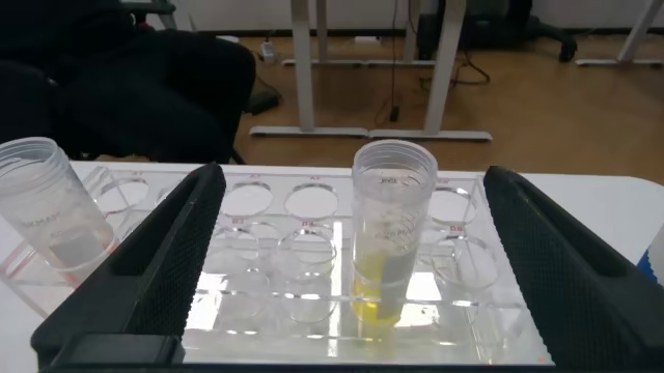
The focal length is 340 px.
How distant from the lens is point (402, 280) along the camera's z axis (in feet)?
0.483

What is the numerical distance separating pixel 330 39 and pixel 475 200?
294.3 cm

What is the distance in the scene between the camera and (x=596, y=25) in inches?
109.68

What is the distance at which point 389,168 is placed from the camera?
0.131m

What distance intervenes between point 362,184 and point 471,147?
1.617m

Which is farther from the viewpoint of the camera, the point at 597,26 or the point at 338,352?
the point at 597,26

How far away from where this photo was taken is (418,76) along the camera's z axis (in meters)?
2.224

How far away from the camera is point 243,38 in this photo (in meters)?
2.950

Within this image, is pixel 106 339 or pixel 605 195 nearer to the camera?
pixel 106 339

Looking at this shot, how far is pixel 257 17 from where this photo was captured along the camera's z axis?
291.1cm

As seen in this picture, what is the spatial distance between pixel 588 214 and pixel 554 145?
1600 mm

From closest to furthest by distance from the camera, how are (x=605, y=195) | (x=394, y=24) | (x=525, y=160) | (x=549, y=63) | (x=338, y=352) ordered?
(x=338, y=352), (x=605, y=195), (x=525, y=160), (x=549, y=63), (x=394, y=24)

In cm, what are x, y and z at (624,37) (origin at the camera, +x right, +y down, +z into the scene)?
(242.0, -125.2, 273.7)

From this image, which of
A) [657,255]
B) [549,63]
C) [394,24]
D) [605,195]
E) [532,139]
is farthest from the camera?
[394,24]

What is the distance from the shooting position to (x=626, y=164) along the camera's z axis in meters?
1.466

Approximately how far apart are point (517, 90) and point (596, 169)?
2.575 ft

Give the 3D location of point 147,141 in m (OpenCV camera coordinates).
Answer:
(-0.404, -0.109, 0.746)

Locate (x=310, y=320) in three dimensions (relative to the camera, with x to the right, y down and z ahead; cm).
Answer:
(-1.1, 7.8, 20.0)

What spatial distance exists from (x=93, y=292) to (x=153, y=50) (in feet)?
3.392

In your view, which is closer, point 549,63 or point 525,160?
point 525,160

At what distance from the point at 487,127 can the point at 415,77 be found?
696 mm

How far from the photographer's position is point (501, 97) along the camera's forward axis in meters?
1.969

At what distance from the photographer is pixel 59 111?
0.711 metres
